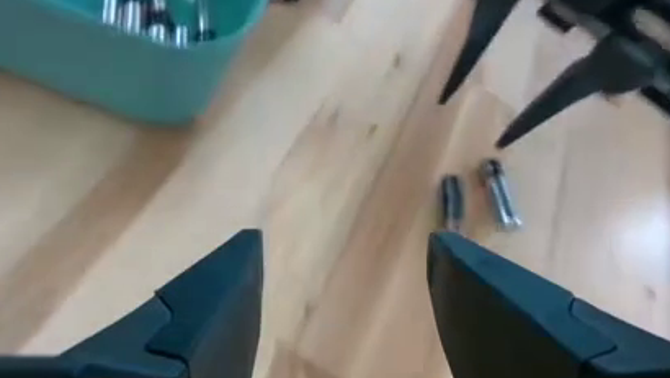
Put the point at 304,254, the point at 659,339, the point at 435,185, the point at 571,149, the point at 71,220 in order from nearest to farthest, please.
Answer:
the point at 659,339 → the point at 71,220 → the point at 304,254 → the point at 435,185 → the point at 571,149

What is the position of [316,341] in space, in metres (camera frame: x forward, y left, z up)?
(0.261, 0.010, -0.074)

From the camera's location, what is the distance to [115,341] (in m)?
0.062

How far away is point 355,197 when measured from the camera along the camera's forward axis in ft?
1.033

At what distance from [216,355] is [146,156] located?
0.740 ft

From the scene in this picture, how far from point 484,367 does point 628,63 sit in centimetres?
24.2

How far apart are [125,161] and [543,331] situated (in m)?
0.246

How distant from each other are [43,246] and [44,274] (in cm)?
1.4

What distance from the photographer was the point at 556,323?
69mm

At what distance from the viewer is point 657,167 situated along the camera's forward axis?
44.5 centimetres

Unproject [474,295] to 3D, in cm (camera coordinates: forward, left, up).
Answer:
(8.4, -2.1, -1.6)

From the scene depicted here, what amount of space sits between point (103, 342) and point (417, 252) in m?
0.261

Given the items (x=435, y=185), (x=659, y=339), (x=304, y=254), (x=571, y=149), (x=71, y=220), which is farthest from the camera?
(x=571, y=149)

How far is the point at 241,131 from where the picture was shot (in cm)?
30.7

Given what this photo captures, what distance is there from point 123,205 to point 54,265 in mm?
43

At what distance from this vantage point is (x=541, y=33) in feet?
1.608

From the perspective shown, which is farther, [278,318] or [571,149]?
[571,149]

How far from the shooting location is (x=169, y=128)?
289 mm

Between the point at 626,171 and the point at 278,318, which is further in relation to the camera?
the point at 626,171

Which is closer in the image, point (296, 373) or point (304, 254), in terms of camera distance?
point (296, 373)

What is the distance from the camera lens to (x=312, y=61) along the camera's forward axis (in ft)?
1.183

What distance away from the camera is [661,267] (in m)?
0.383

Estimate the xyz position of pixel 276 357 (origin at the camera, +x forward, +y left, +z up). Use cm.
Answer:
(24.9, 2.8, -7.8)
